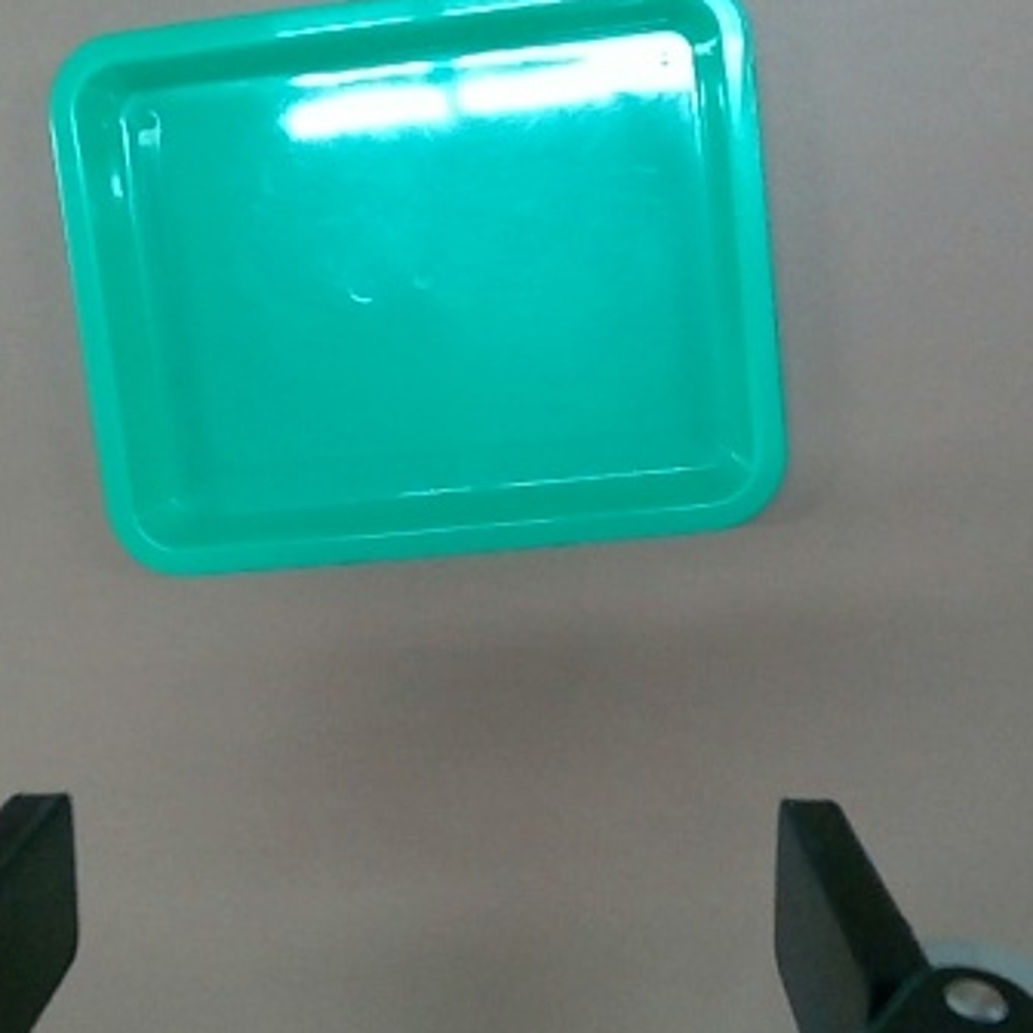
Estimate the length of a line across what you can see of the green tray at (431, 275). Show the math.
Real size ≈ 33.0 cm
Edges: (79, 315), (769, 238)
Apparent size = √((769 - 79)² + (315 - 238)²) = 694 px
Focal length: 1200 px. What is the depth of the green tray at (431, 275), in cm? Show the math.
Distance = focal length × real size / apparent size = 1200 × 33.0 / 694 = 57.1 cm
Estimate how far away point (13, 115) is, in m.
0.596
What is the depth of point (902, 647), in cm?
59.7
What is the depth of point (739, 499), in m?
0.563
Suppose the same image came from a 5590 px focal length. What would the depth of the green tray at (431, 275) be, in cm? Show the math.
Distance = focal length × real size / apparent size = 5590 × 33.0 / 694 = 265.8 cm
